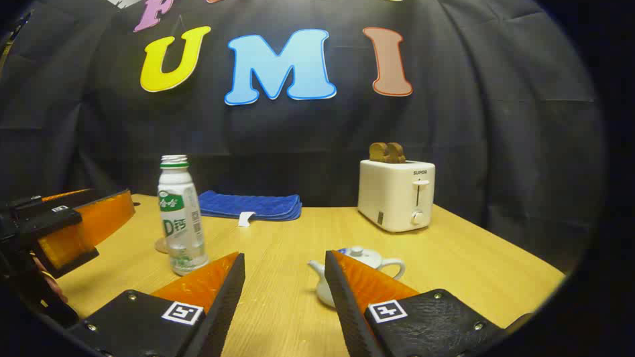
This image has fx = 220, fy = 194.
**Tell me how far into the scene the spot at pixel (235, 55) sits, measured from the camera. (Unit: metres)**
The depth is 0.570 metres.

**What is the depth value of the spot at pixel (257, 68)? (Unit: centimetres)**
Looks like 57.7 centimetres.

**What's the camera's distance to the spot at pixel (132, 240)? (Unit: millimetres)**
I'd estimate 294 millimetres.

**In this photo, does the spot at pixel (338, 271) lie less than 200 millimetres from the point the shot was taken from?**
Yes

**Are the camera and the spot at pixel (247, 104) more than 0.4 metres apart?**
Yes

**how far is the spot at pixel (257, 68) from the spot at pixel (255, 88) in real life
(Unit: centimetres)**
About 8.0 centimetres.

